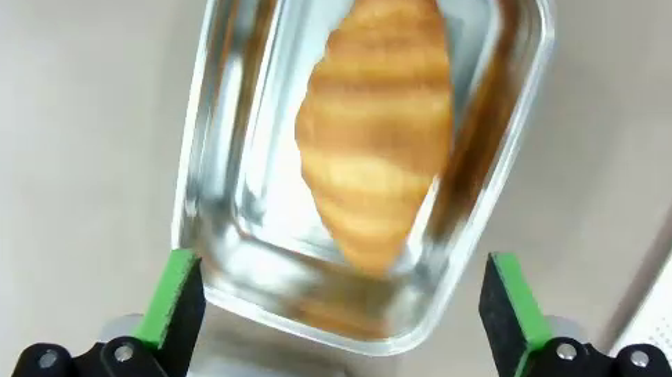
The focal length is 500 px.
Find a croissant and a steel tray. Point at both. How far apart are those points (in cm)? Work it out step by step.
Croissant: pixel (376, 127), depth ~ 19.6 cm
Steel tray: pixel (213, 120), depth ~ 22.1 cm
Difference in the image plane ~ 7.2 cm
Depth difference = 22.1 - 19.6 = 2.5 cm
Straight-line distance = sqrt(difference in the image plane**2 + depth difference**2) = sqrt(7.2**2 + 2.5**2) = 7.6 cm
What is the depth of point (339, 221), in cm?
22.0
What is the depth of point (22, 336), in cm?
36.6
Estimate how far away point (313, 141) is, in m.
0.209
